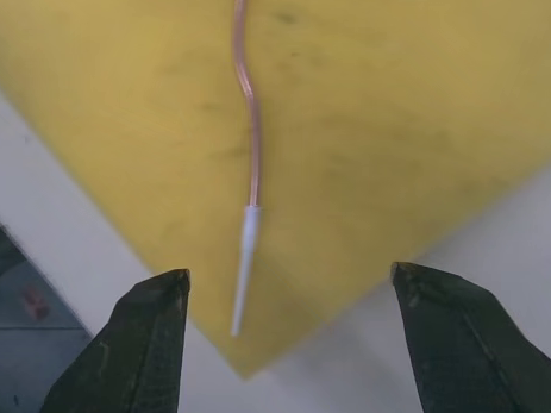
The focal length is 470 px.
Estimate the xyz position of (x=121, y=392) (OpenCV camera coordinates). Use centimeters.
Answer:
(-2.1, 2.5, 6.1)

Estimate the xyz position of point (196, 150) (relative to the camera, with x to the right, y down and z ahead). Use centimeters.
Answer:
(-2.4, -1.7, 14.4)

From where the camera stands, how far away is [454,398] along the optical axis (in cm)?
7.5

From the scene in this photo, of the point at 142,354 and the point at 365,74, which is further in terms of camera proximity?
the point at 365,74

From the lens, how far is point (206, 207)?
146mm

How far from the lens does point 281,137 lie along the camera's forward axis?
14.1 cm

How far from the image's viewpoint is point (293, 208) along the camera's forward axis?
14.2 centimetres

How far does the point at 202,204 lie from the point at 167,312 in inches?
2.64

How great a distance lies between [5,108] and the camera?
0.154m

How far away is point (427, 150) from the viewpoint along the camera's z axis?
0.139 meters

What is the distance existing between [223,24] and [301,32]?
0.077 feet

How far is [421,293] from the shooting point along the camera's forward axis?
0.290 ft

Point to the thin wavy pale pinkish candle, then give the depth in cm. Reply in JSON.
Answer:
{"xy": [255, 146], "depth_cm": 14.1}

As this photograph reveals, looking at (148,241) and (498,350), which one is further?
(148,241)

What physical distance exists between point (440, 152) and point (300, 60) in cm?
4.9

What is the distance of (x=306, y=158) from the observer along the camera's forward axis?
14.1cm

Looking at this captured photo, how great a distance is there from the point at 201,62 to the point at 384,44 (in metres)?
0.054
